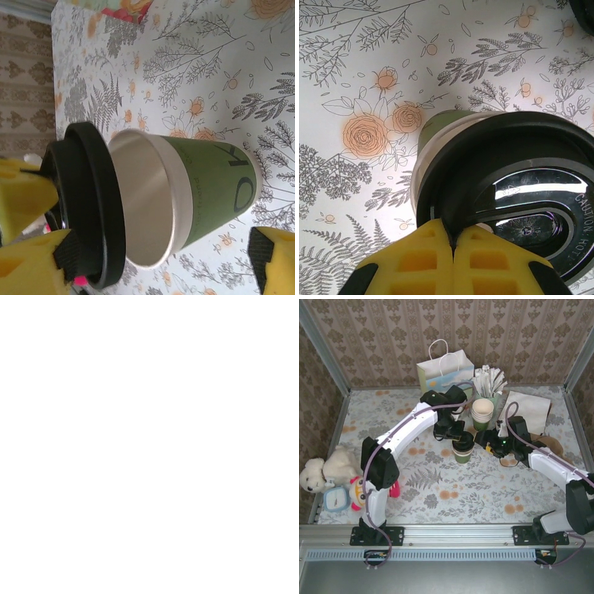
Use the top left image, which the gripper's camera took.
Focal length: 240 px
How much should the claw move across and up or down to aim at the round black lid at [95, 203]? Tell me briefly. -> Needs 3.0 cm left and 0.6 cm up to point at the round black lid at [95, 203].
I need the approach-axis distance from the fingertips to the round black lid at [95, 203]. Tell me briefly. -> Around 1.4 cm forward.
